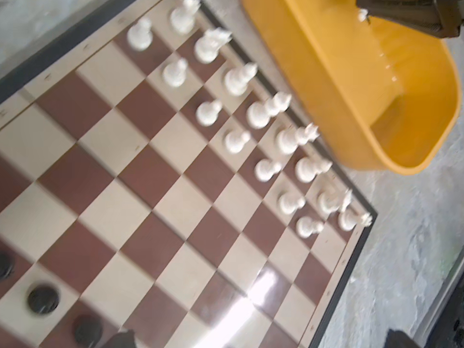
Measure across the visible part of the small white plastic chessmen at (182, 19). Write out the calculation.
Actual span: about 2.9 cm
Opposite edges: (173, 29), (200, 2)
Apparent span = sqrt((200 - 173)^2 + (29 - 2)^2) = 38 px
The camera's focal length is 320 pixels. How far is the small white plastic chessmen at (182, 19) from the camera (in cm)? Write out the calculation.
Distance = focal length * actual span / apparent span = 320 * 2.9 / 38 = 24.4 cm
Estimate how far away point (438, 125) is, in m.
0.34
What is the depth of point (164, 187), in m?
0.23
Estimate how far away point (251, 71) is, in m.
0.24
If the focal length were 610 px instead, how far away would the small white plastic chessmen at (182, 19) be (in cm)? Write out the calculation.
Distance = focal length * actual span / apparent span = 610 * 2.9 / 38 = 46.6 cm
